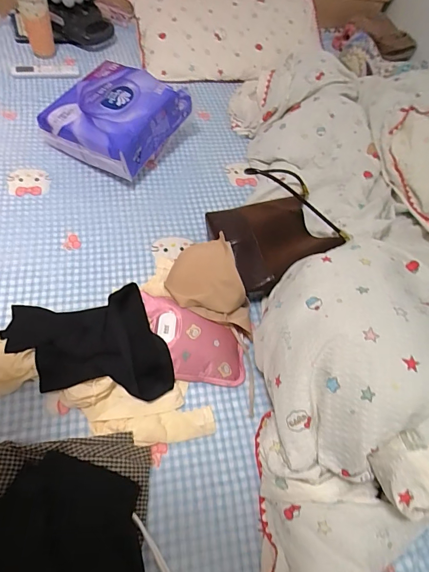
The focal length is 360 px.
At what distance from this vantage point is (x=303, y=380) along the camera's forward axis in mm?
520

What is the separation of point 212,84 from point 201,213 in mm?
550

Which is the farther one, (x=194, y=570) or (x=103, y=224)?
(x=103, y=224)

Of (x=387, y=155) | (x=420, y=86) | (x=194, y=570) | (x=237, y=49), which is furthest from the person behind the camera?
(x=237, y=49)

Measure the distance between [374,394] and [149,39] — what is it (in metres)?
1.241

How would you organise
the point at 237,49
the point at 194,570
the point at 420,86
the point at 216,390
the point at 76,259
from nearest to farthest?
the point at 194,570
the point at 216,390
the point at 76,259
the point at 420,86
the point at 237,49

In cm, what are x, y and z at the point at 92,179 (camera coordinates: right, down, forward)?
(-31.3, -27.3, 91.6)

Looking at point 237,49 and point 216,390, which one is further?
point 237,49

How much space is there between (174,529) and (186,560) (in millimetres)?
45

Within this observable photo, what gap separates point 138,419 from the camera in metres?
0.629

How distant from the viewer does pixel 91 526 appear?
51.3 cm

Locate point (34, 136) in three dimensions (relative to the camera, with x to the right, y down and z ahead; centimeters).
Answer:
(-47.5, -39.4, 94.2)

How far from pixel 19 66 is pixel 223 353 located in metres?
1.024

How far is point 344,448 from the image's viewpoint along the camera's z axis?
49.1 cm

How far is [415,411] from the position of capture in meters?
0.456

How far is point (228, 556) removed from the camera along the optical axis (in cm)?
56.4

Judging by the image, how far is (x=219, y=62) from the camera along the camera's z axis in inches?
45.64

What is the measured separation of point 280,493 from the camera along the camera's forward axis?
0.545 m

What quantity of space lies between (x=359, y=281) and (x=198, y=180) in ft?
1.841

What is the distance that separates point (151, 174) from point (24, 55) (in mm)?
587

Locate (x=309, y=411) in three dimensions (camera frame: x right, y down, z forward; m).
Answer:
(0.140, 0.185, 0.526)

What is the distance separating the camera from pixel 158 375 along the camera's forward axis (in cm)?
64.0

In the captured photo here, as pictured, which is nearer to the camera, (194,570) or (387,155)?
(194,570)
